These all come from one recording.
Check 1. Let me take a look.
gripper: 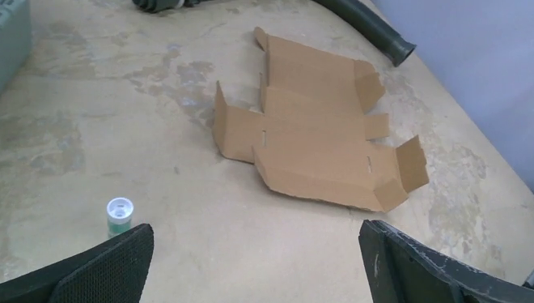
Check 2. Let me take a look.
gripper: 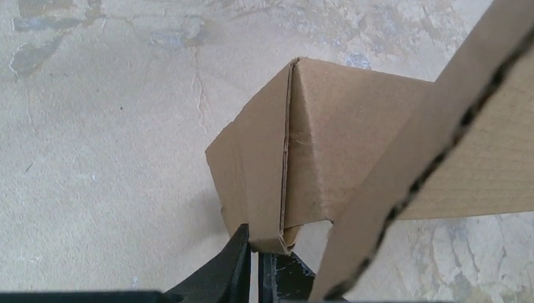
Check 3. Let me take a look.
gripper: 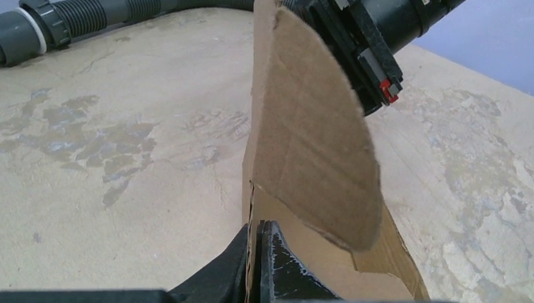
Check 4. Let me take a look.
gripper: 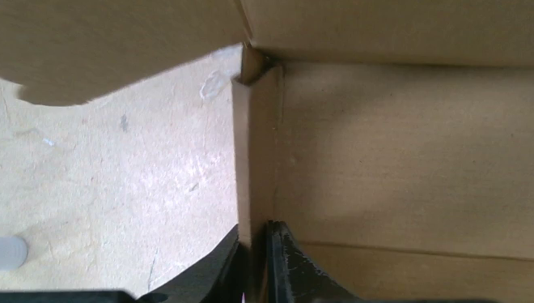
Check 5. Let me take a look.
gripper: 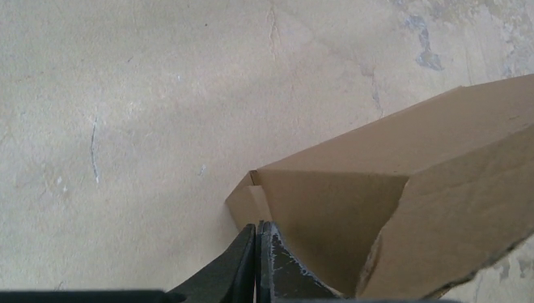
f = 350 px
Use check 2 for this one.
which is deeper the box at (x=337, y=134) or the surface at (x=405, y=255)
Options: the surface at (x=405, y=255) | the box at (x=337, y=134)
the surface at (x=405, y=255)
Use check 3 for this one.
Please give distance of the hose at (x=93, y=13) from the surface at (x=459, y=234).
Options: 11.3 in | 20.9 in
20.9 in
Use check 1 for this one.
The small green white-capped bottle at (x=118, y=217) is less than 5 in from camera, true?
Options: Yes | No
No
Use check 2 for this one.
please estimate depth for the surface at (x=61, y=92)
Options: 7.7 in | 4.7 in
7.7 in
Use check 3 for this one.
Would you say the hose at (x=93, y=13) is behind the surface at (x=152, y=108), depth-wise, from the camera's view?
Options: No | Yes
Yes
